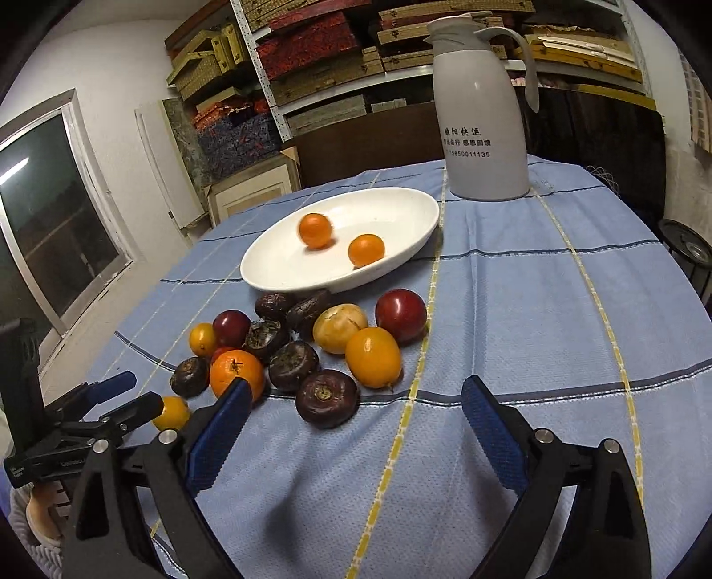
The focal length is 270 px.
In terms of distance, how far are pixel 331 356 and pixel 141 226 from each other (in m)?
1.45

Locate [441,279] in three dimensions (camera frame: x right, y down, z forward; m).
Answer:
(0.078, -0.023, 0.250)

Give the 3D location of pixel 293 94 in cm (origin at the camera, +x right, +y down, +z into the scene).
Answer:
(-30.1, -96.4, 96.9)

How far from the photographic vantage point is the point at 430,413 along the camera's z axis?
0.15 meters

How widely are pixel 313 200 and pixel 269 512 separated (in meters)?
0.58

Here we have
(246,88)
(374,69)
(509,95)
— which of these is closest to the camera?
(509,95)

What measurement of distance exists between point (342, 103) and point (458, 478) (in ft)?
4.41

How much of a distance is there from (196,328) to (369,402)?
19.3 cm

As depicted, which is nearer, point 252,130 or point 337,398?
point 337,398

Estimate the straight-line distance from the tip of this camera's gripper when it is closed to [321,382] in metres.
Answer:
0.05

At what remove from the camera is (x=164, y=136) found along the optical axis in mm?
1038

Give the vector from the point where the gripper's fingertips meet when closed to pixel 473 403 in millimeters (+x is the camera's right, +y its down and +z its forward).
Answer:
(47, 5, -28)

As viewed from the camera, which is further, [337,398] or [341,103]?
[341,103]

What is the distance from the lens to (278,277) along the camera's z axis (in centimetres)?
32.8

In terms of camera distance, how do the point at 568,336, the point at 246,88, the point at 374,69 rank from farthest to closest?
the point at 246,88, the point at 374,69, the point at 568,336

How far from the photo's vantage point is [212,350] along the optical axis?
24.5 centimetres

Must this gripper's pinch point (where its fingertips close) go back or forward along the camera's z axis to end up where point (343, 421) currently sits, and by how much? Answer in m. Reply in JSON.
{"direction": "forward", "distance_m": 0.038}

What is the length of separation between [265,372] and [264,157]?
4.702 feet

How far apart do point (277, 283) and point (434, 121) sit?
1030mm

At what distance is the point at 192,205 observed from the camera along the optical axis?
133.8cm

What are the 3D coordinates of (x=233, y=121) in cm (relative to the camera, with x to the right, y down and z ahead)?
(-72.4, -105.5, 121.0)

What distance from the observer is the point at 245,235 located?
21.13 inches

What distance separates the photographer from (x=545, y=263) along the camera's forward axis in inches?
8.66

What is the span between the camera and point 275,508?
0.13 meters

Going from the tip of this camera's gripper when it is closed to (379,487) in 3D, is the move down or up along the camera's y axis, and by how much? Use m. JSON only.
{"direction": "down", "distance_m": 0.065}

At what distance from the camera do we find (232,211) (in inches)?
53.38

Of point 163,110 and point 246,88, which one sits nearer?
point 163,110
